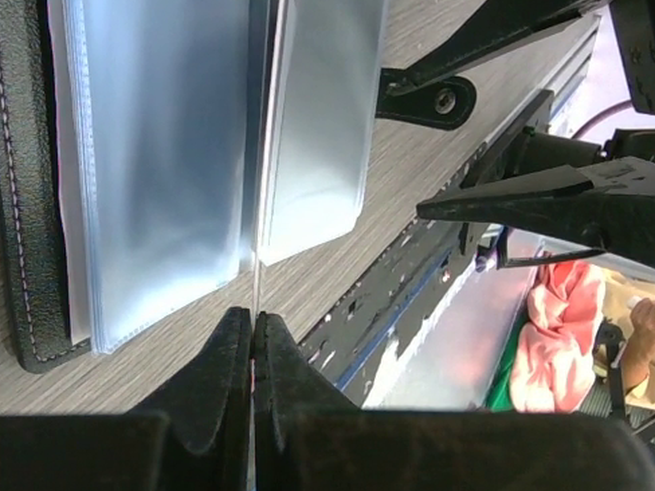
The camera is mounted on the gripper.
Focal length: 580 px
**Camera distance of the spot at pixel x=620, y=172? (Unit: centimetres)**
19.0cm.

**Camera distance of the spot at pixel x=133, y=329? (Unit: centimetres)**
14.8cm.

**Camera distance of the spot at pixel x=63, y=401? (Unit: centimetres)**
15.3cm.

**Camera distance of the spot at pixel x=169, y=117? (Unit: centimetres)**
13.9cm.

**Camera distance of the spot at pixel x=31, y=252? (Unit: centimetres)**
12.4cm.

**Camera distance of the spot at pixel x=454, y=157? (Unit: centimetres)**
39.4cm.

